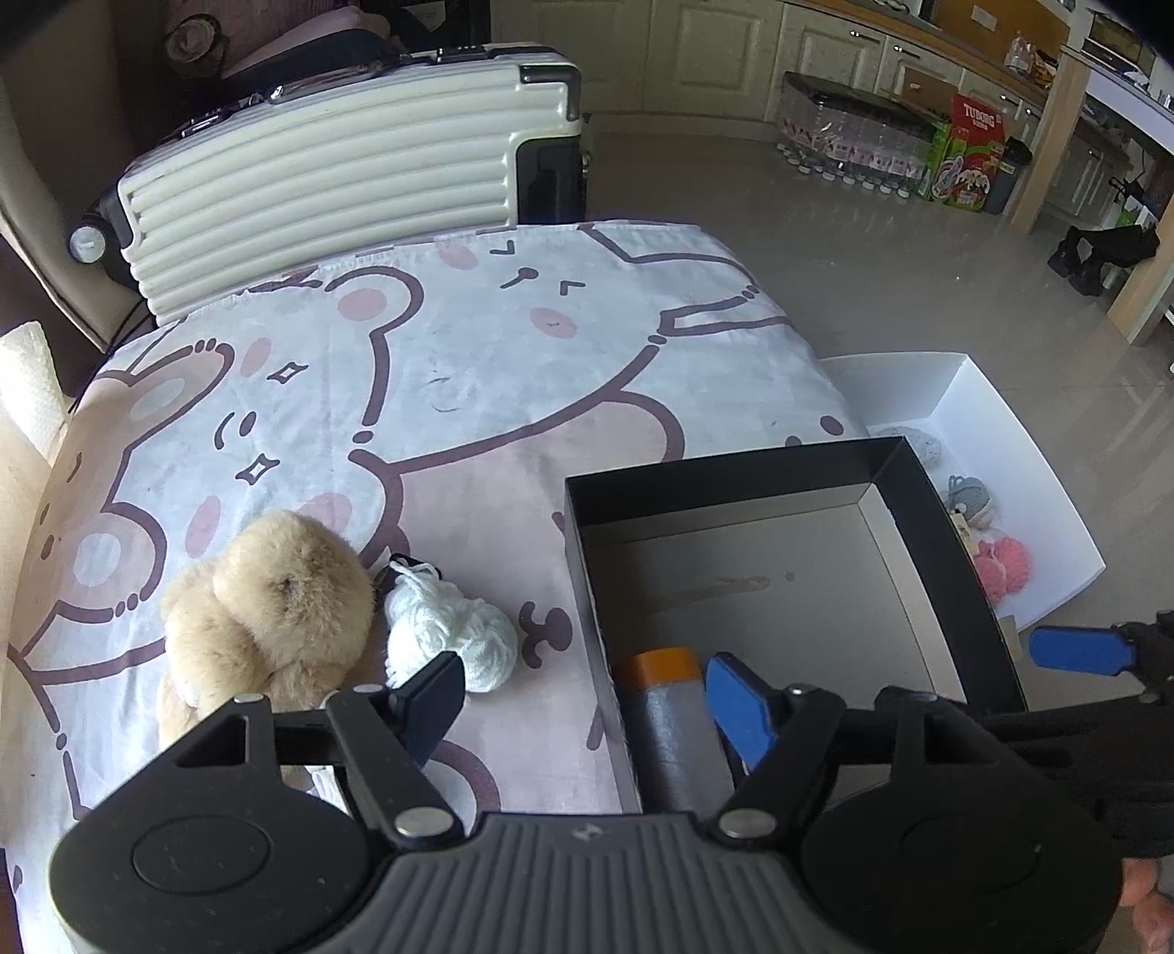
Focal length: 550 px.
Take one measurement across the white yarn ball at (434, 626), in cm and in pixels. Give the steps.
True size: about 6.0 cm
Edges: (389, 624), (516, 632)
Size in the image = sqrt((516 - 389)^2 + (632 - 624)^2) = 127 px
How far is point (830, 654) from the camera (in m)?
0.28
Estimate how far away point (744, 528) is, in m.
0.32
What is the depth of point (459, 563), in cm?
30.3
